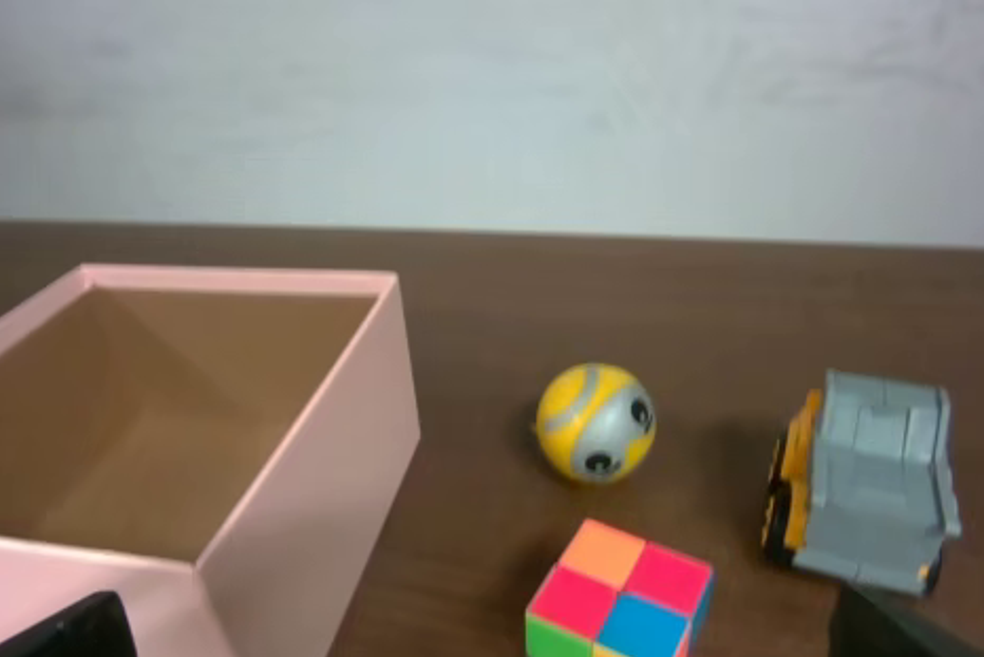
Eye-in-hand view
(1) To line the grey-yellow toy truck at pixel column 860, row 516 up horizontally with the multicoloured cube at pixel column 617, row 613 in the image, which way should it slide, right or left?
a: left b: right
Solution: a
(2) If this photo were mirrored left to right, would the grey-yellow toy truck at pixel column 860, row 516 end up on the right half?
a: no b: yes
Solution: a
